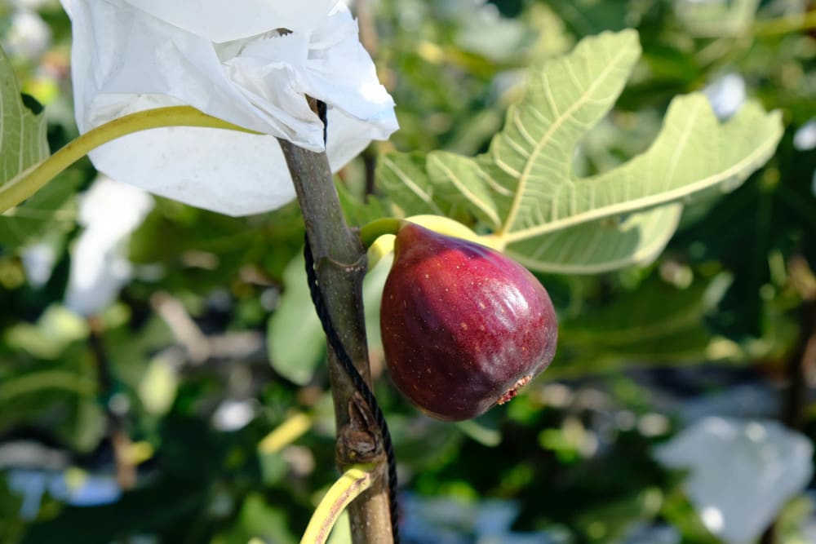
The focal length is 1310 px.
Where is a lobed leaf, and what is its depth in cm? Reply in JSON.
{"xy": [567, 200], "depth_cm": 43.1}
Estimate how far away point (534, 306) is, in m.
0.348
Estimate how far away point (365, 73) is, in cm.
34.7
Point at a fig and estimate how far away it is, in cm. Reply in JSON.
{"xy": [461, 324], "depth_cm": 34.1}
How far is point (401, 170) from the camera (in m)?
0.430
